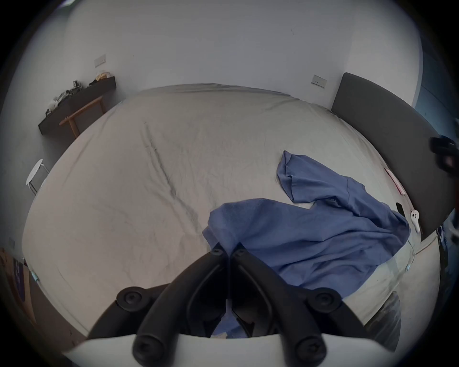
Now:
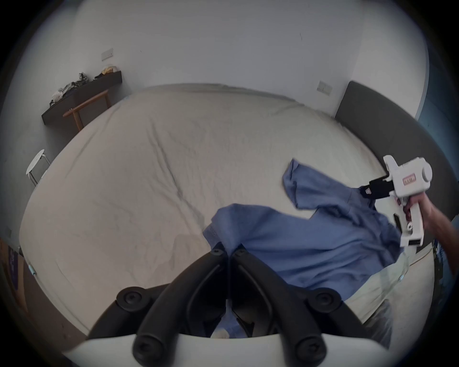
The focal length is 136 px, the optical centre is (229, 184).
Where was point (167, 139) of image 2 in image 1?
[161, 140]
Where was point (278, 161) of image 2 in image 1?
[273, 155]
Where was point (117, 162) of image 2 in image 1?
[112, 165]
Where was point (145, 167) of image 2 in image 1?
[140, 169]
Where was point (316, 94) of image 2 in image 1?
[311, 88]
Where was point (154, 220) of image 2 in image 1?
[148, 220]
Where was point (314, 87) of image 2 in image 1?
[308, 81]
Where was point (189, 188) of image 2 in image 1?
[182, 187]
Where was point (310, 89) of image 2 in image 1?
[304, 83]
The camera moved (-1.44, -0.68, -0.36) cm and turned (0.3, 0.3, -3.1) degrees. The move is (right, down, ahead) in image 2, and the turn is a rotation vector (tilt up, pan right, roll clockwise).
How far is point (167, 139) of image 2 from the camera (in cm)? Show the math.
Same point in image 1: (161, 140)
Lens distortion: too large to triangulate
Depth ≈ 36.2 cm
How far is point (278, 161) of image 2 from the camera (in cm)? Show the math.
Same point in image 1: (273, 155)
Lens distortion: small
Corrected for the turn = (273, 155) rotated by (-0.3, -0.3, 3.1) degrees = (274, 158)
Disparity in x = 274 − 278 = -4 px, too small to triangulate
Depth ≈ 36.0 cm
